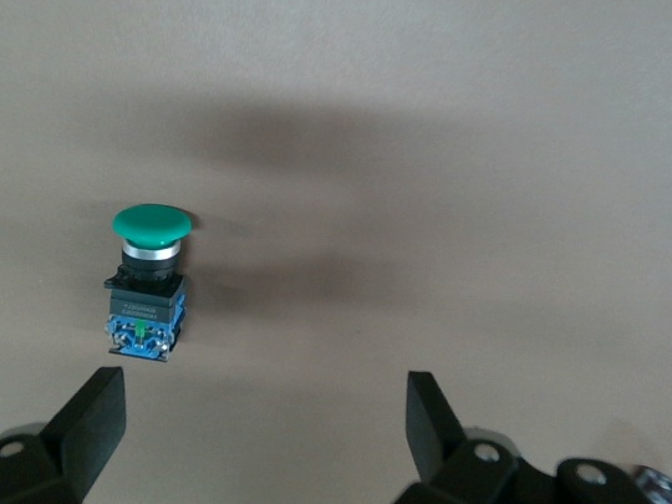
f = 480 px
remaining end effector advance to the button at pixel (148, 281) ... 9 centimeters
the button at pixel (148, 281) lateral side relative to the gripper ... left
Image-frame vertical shift to point the gripper at the button at pixel (148, 281) ... up
